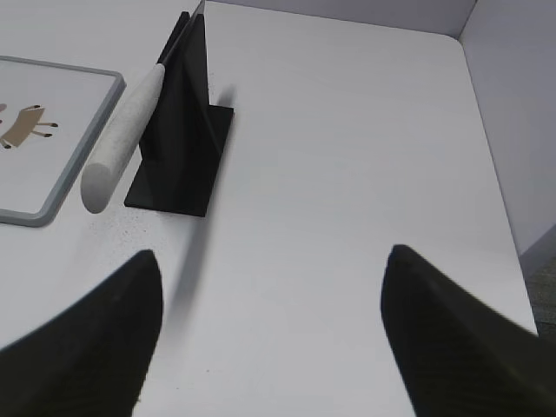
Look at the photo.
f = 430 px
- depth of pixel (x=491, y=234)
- 42.1 centimeters
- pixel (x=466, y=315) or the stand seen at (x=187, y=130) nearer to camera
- pixel (x=466, y=315)
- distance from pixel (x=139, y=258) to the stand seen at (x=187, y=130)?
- 31.1 centimeters
